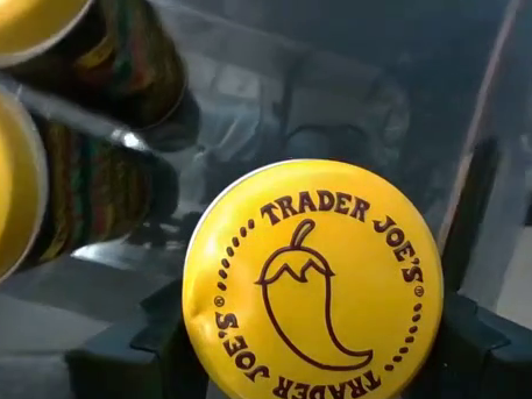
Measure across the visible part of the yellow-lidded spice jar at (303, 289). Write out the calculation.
Physical size ≈ 4.8 cm
Endpoints: (183, 289), (442, 289)
Size in pixels = 442 - 183 = 259 px
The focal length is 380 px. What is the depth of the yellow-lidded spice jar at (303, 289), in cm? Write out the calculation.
Distance = focal length · physical size / size in pixels = 380 · 4.8 / 259 = 7.0 cm
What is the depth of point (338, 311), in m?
0.066
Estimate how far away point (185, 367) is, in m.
0.069
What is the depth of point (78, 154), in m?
0.100
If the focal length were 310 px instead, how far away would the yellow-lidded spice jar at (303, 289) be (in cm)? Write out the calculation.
Distance = focal length · physical size / size in pixels = 310 · 4.8 / 259 = 5.7 cm
